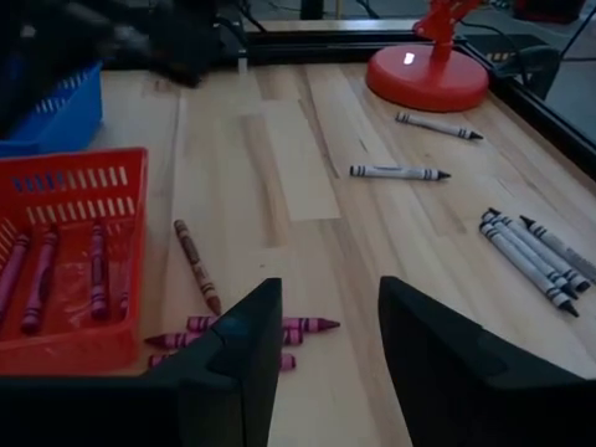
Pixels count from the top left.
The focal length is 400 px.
Q1. Going by depth from the camera, is pixel [407, 134] the nearer one relative to pixel [587, 62]? Reply YES or NO.
A1. YES

Q2. Going by depth from the camera, is the brown crayon at pixel [195, 263] the nearer one relative to pixel [245, 311]? Reply YES or NO.
A2. NO

Q3. Going by depth from the camera, is pixel [214, 348] the nearer one relative to pixel [296, 30]? Reply YES or NO.
A3. YES

Q4. Going by depth from the camera, is pixel [493, 288] the nearer one relative to pixel [476, 99]? Reply YES or NO.
A4. YES

Q5. dist the brown crayon at pixel [195, 263] to pixel [407, 134] in centimetres?
A5. 26.6

